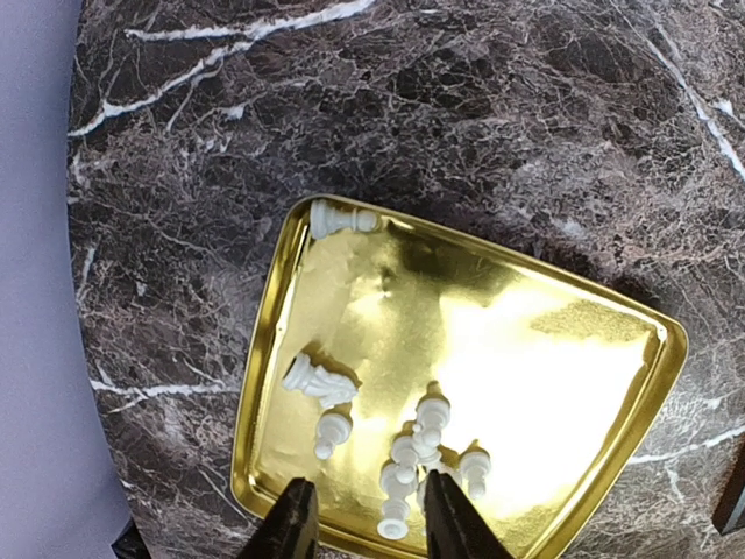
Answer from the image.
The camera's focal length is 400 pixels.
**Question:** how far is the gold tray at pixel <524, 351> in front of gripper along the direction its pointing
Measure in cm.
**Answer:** Close to 7 cm.

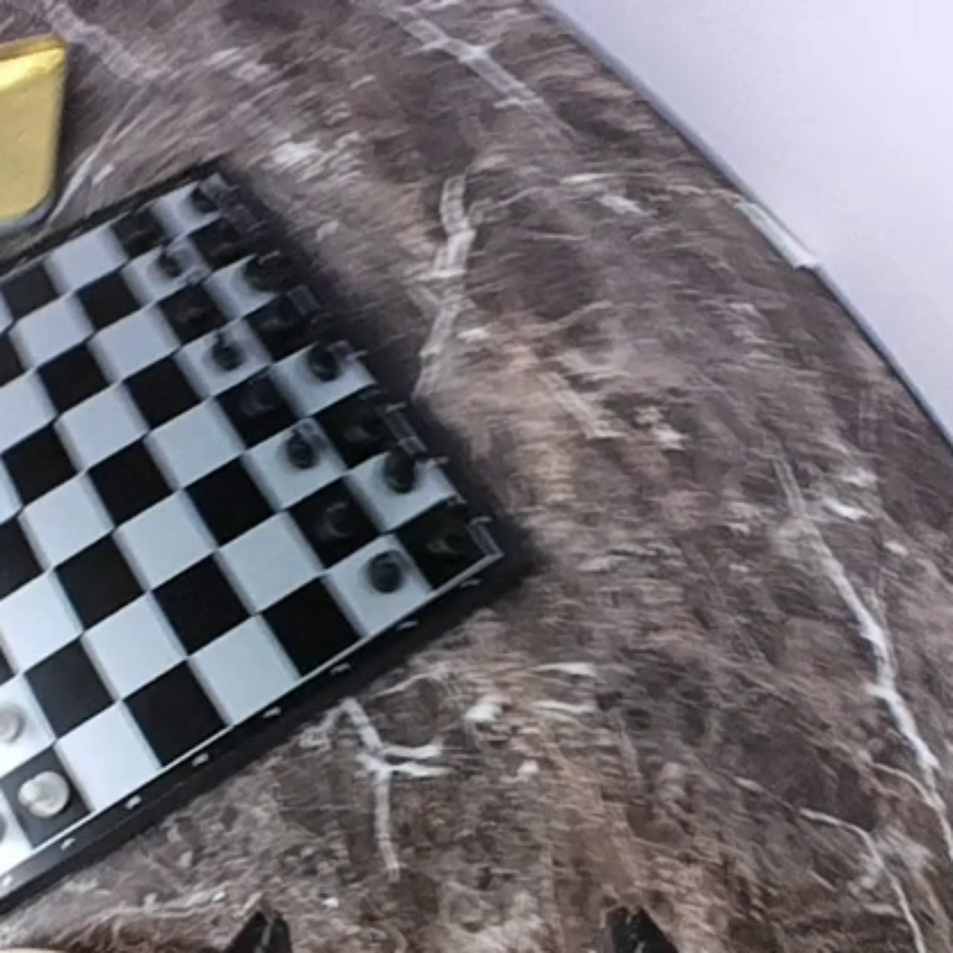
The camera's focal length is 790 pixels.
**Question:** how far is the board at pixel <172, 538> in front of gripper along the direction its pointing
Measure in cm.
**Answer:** Close to 22 cm.

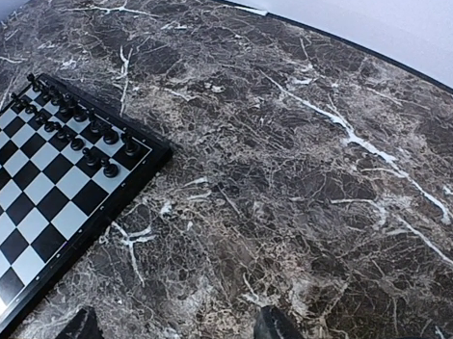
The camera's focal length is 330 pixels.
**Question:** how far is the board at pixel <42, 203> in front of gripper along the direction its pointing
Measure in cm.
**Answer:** Close to 22 cm.

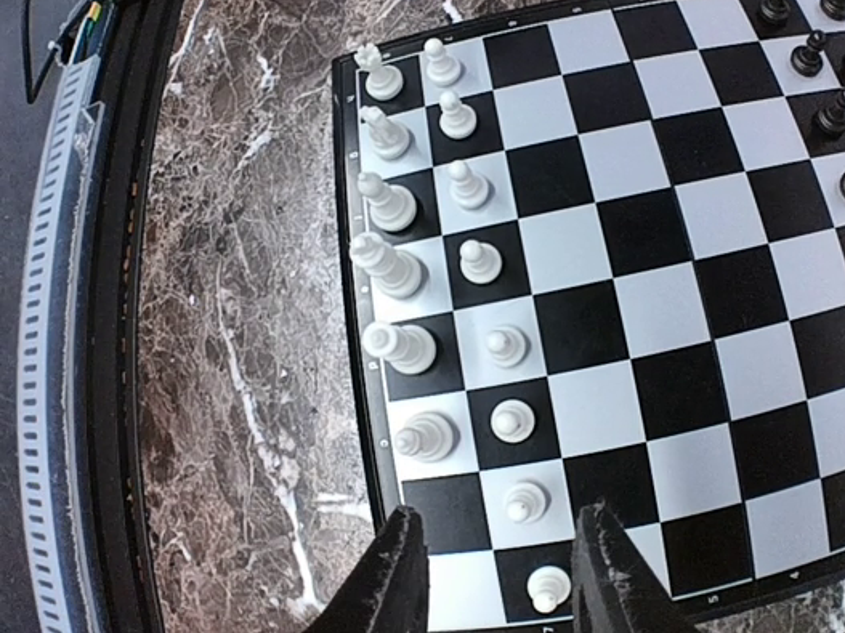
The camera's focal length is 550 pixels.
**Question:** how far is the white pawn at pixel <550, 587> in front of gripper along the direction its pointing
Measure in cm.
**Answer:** Close to 4 cm.

